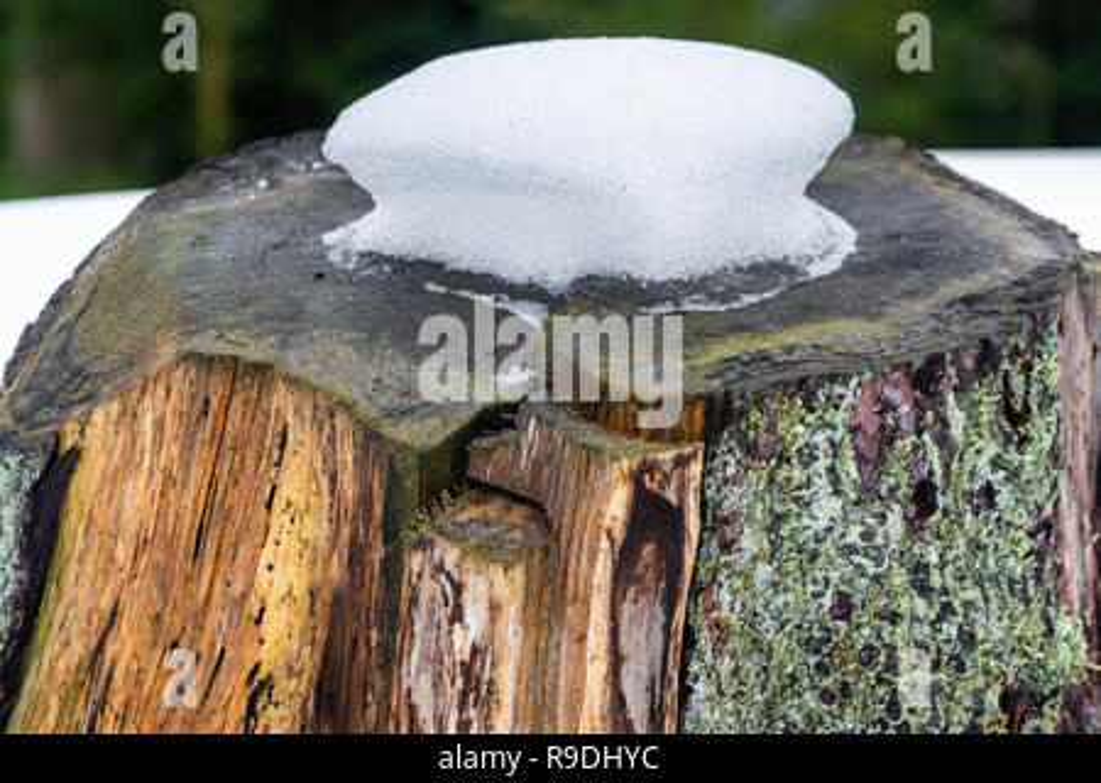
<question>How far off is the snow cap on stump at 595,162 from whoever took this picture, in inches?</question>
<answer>33.5 in</answer>
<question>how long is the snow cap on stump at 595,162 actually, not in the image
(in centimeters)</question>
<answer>22.0 cm</answer>
